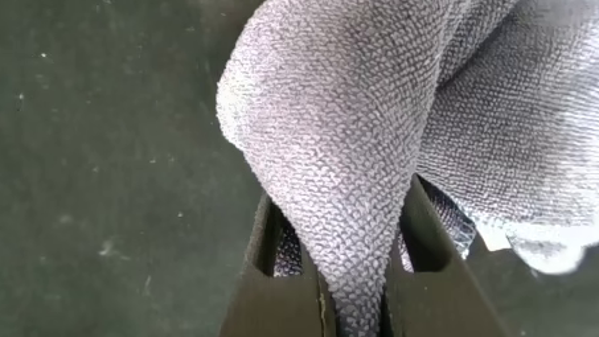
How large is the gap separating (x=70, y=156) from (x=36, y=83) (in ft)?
0.085

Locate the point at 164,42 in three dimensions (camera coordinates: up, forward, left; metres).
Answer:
(0.038, 0.129, 0.041)

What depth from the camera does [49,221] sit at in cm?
15.3

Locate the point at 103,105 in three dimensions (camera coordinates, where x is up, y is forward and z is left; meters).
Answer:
(0.020, 0.136, 0.063)

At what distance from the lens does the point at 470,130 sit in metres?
0.110

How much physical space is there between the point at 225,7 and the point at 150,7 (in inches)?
0.86

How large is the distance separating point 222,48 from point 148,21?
0.023 metres

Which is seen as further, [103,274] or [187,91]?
[103,274]

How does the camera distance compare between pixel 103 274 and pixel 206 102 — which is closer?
pixel 206 102

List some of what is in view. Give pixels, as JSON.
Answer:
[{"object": "grey towel", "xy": [413, 119]}]

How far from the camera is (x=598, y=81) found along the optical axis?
0.109m

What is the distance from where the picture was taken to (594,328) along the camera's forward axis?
0.237 m

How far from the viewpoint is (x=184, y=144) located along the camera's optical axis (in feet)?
0.480

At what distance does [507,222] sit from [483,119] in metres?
0.027

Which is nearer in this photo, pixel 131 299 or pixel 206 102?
pixel 206 102

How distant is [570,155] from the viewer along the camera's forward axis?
10.8 centimetres

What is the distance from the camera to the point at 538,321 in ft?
0.745

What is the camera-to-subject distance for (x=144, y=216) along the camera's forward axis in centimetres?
15.8
